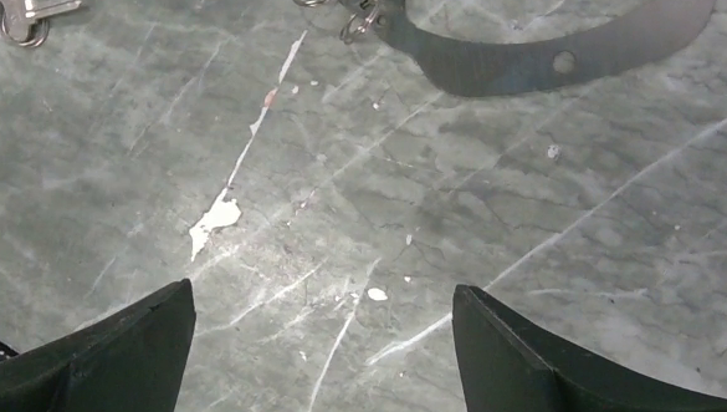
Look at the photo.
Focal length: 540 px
1. i need the depth for the spot at pixel 387,186
The z-distance from the camera to the spot at pixel 387,186 is 23.4 cm.
2. Kindly provide the distance between the spot at pixel 362,395 and the spot at pixel 174,326.
The segment joining the spot at pixel 362,395 and the spot at pixel 174,326 has a length of 13.6 cm.
3. How much is the distance from the spot at pixel 387,186 to the spot at pixel 357,240?
Between the spot at pixel 387,186 and the spot at pixel 357,240, the distance is 2.8 cm.
4. What's the distance to the spot at pixel 174,326 from the camera position?
Looking through the camera, the spot at pixel 174,326 is about 13.0 cm away.
5. how far away is the spot at pixel 357,240 from the camera in this shot
Relative to the camera, the spot at pixel 357,240 sits at a depth of 23.9 cm.
6. What depth would a depth sensor at the camera report for the spot at pixel 220,60?
The estimated depth of the spot at pixel 220,60 from the camera is 24.2 cm.
7. Is the spot at pixel 270,222 nearer than 10 cm to the camera or not?
no
8. Tell me how far it is between the spot at pixel 220,60 and the spot at pixel 101,183.
A string stretched from the spot at pixel 220,60 to the spot at pixel 101,183 would measure 8.6 cm.
